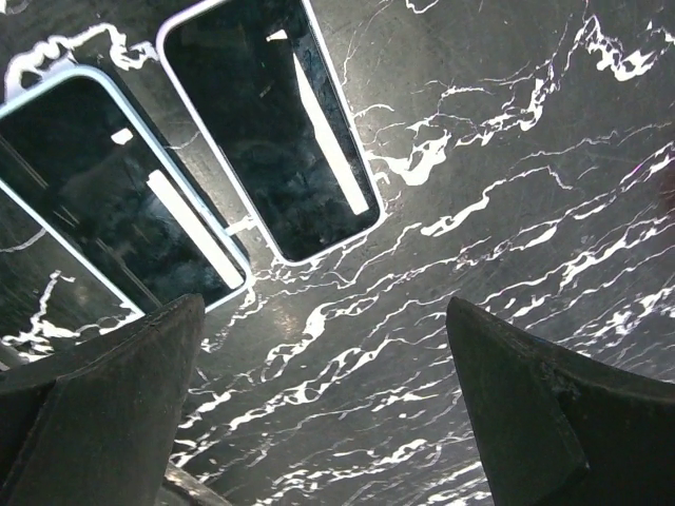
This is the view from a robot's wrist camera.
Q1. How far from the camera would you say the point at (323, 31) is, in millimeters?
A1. about 212 mm

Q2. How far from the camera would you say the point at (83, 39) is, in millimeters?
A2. about 190 mm

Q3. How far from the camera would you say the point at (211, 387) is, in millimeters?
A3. about 323 mm

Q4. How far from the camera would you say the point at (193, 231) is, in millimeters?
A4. about 243 mm

